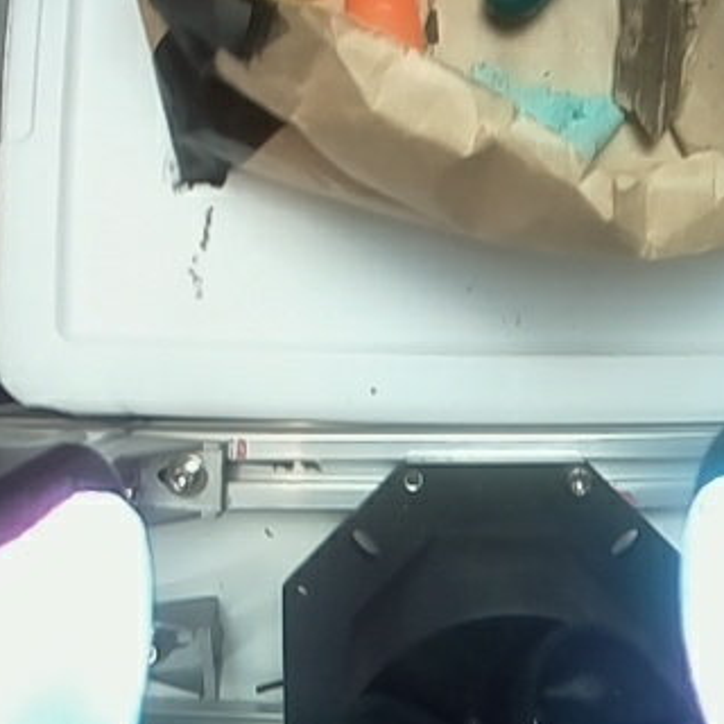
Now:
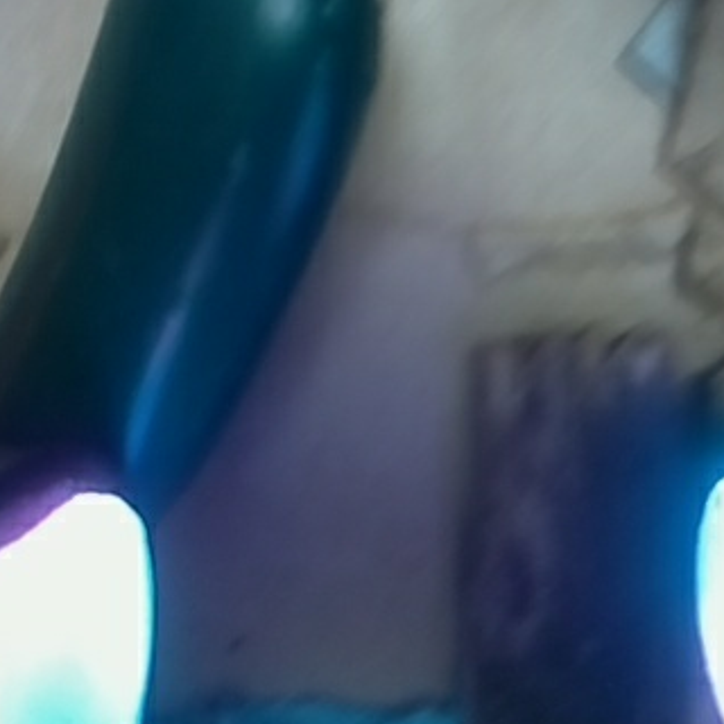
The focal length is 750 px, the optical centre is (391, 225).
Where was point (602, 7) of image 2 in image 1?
out of view
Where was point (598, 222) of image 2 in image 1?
out of view
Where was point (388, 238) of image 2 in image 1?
out of view
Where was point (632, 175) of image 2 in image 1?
out of view
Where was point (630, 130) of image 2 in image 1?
out of view
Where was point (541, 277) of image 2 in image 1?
out of view
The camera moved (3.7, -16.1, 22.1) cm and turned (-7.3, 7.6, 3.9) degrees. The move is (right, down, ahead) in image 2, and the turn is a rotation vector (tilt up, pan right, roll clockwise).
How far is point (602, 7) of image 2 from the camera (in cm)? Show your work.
Match in image 1: out of view, so can't triangulate
Estimated depth ≈ 8.6 cm
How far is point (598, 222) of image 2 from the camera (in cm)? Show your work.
Match in image 1: out of view, so can't triangulate
Estimated depth ≈ 8.7 cm
